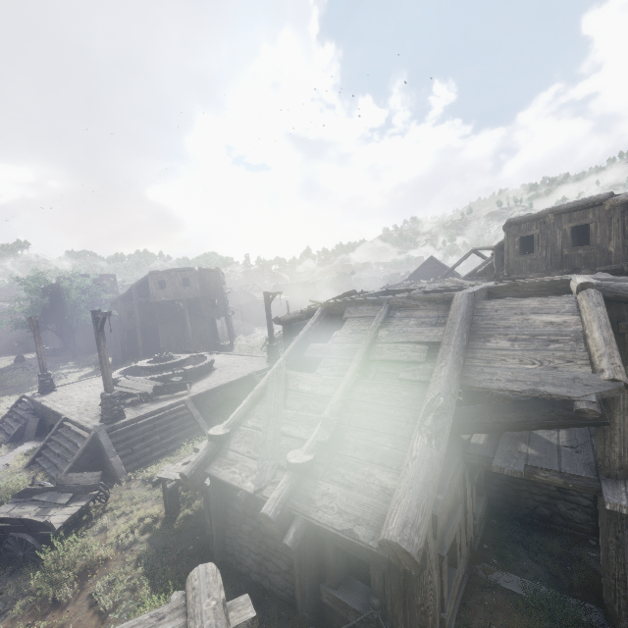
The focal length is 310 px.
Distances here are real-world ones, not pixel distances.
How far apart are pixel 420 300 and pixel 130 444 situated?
1241 centimetres

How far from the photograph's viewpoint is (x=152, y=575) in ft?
24.3

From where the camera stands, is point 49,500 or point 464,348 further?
point 49,500

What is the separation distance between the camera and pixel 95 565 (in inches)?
311

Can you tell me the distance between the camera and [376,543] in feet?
14.5

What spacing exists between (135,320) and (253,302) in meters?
34.8

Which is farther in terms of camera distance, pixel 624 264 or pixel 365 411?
pixel 624 264

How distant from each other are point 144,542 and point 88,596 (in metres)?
1.52

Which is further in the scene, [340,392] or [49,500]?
[49,500]

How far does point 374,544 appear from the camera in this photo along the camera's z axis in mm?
4402

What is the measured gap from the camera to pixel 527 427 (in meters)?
5.70

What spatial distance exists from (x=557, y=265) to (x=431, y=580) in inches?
607

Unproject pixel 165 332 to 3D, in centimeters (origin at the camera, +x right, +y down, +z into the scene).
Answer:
(-1650, 201, 3484)

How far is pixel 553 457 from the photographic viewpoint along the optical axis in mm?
5930

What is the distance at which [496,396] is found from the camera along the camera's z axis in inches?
225

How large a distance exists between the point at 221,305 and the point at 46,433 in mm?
21096

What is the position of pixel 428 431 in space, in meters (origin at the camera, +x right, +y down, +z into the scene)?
(1.92, 1.97, 5.28)

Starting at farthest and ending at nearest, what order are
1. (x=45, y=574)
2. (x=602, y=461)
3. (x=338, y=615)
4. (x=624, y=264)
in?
(x=624, y=264), (x=45, y=574), (x=338, y=615), (x=602, y=461)

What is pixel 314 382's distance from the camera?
7.89 m

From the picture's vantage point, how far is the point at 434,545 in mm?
4953

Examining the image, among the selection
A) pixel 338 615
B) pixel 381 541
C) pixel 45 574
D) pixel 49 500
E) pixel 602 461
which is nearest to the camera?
pixel 381 541

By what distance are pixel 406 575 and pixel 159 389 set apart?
14667 mm

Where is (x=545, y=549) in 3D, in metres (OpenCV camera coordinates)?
(5.12, 5.21, 6.96)
